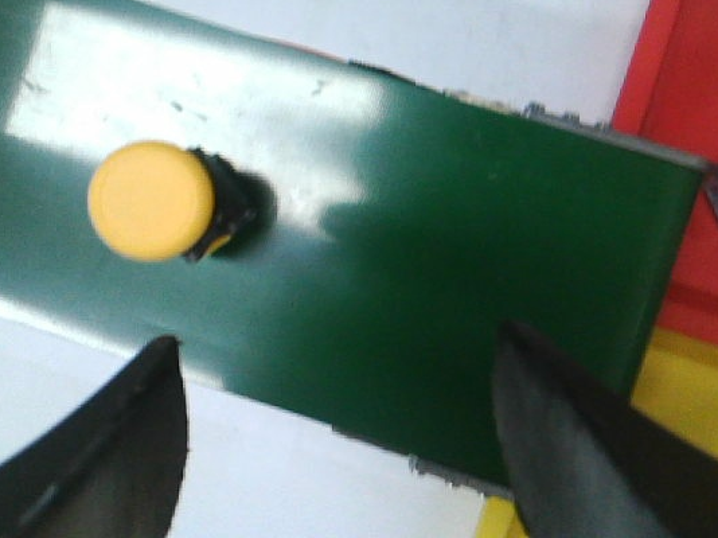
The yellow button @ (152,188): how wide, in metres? Probably around 0.041 metres.
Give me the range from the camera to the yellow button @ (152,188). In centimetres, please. That's 21.6 centimetres.
